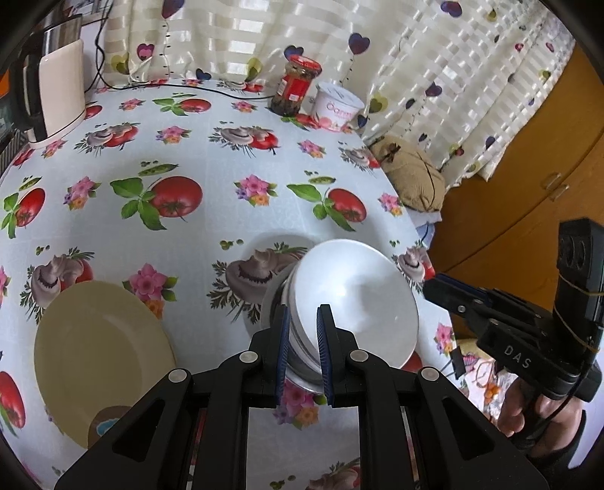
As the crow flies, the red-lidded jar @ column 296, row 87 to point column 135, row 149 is 31.1 centimeters.
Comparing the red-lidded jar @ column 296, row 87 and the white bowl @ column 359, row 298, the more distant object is the red-lidded jar.
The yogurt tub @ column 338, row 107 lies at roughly 41.0 centimeters from the camera.
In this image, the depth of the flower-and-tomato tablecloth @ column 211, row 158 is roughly 29.1 centimeters.
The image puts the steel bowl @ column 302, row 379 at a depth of 16.5 centimeters.
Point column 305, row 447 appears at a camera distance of 16.2 centimeters.
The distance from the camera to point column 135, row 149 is 24.9 centimeters.
